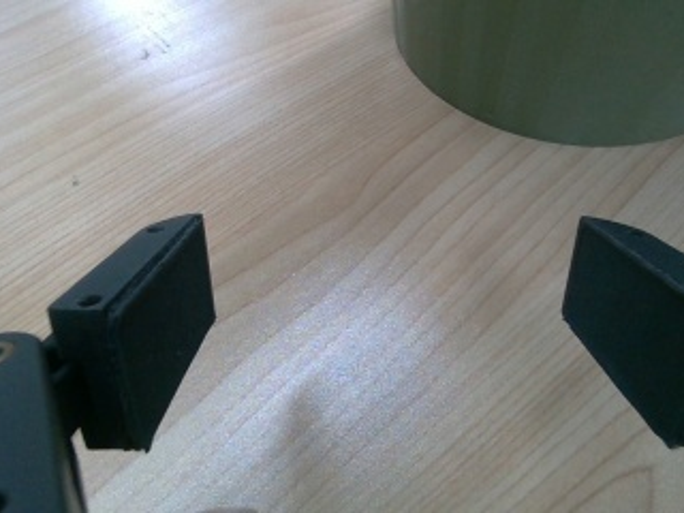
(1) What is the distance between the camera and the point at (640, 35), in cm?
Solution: About 13 centimeters.
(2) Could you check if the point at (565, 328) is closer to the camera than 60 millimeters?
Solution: No.
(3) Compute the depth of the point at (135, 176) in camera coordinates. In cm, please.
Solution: About 19 centimeters.
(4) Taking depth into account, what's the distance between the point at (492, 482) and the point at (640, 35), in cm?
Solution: About 13 centimeters.
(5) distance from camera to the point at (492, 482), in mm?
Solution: About 123 millimeters.
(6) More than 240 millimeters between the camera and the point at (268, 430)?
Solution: No.
